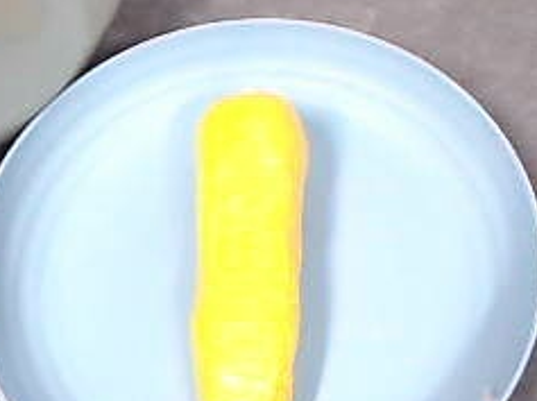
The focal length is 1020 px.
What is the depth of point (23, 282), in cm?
38.4
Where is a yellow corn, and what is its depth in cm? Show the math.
Location: (252, 134)
Opposite edges: (197, 271), (297, 274)
Size in the image = sqrt((297 - 197)^2 + (274 - 271)^2) = 100 px
Real size ≈ 3.4 cm
Depth = focal length * real size / size in the image = 1020 * 3.4 / 100 = 34.7 cm
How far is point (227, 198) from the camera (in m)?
0.355
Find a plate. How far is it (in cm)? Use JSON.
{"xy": [422, 277], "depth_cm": 36.3}
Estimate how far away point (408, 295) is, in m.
0.361
